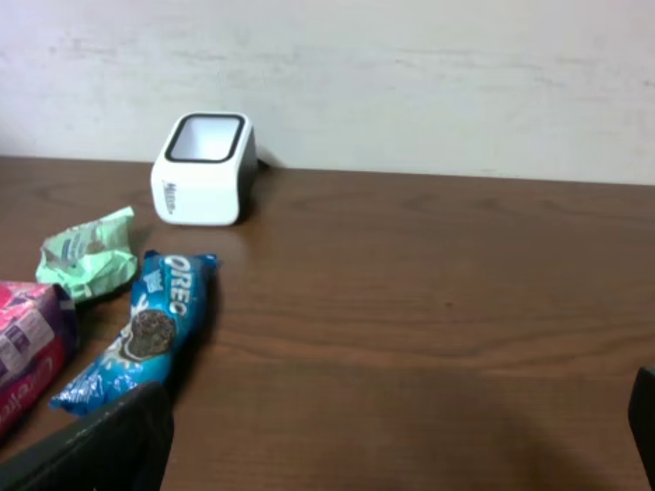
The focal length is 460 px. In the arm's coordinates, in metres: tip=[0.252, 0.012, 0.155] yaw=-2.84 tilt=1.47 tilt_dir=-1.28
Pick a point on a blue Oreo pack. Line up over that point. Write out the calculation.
Blue Oreo pack: pixel (169, 293)
Where the gripper would land: below the image
Offset right in the image ≈ -0.151 m
Offset up in the image ≈ 0.189 m
Image right, in the arm's axes = (cos(yaw), sin(yaw)) = (cos(-2.84), sin(-2.84)) = (-0.955, -0.297)
Image up, in the arm's axes = (-sin(yaw), cos(yaw)) = (0.297, -0.955)
Move = offset right · image right + offset up · image up = -0.151 · (-0.955, -0.297) + 0.189 · (0.297, -0.955) = (0.200, -0.136) m
Goal = tip + move = (0.252, 0.012) + (0.200, -0.136) = (0.452, -0.124) m
Length of the move = √(0.200² + (-0.136)²) = 0.242 m
Already lined up (within 0.02 m)? 0.242 ≥ 0.02, so no
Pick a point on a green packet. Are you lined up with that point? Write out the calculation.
Green packet: pixel (89, 260)
Where the gripper would land: below the image
Offset right in the image ≈ -0.235 m
Offset up in the image ≈ 0.238 m
Image right, in the arm's axes = (cos(yaw), sin(yaw)) = (cos(-2.84), sin(-2.84)) = (-0.955, -0.297)
Image up, in the arm's axes = (-sin(yaw), cos(yaw)) = (0.297, -0.955)
Move = offset right · image right + offset up · image up = -0.235 · (-0.955, -0.297) + 0.238 · (0.297, -0.955) = (0.295, -0.157) m
Goal = tip + move = (0.252, 0.012) + (0.295, -0.157) = (0.547, -0.145) m
Length of the move = √(0.295² + (-0.157)²) = 0.334 m
Lined up (within 0.02 m)? 0.334 ≥ 0.02, so no
